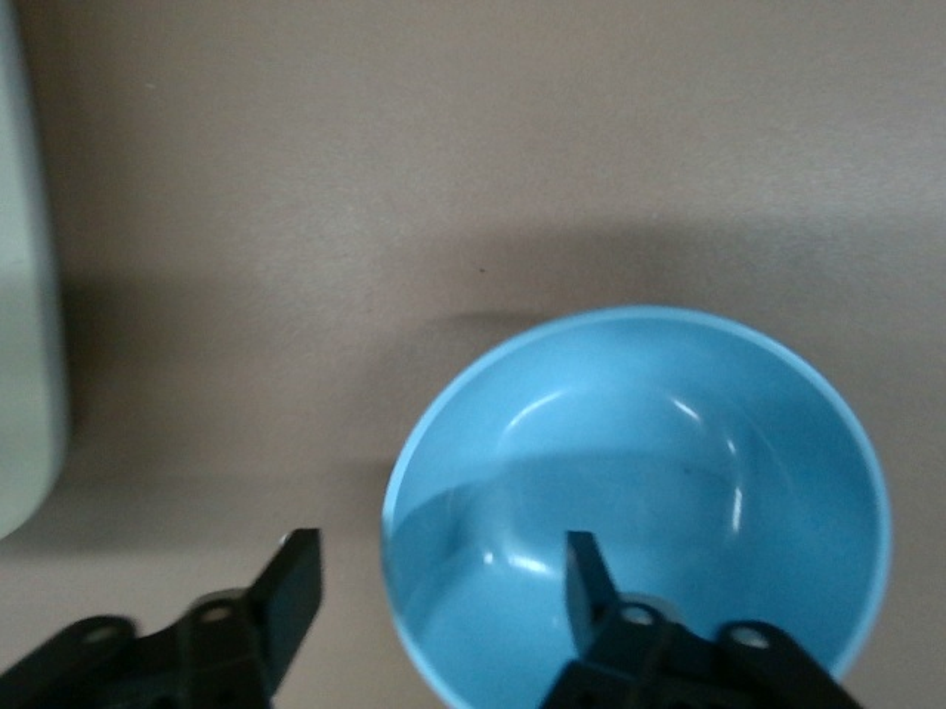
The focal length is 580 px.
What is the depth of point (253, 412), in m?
0.200
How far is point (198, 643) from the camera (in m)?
0.102
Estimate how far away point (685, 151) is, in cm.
18.2
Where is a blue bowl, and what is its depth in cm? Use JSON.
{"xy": [665, 432], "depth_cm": 19.1}
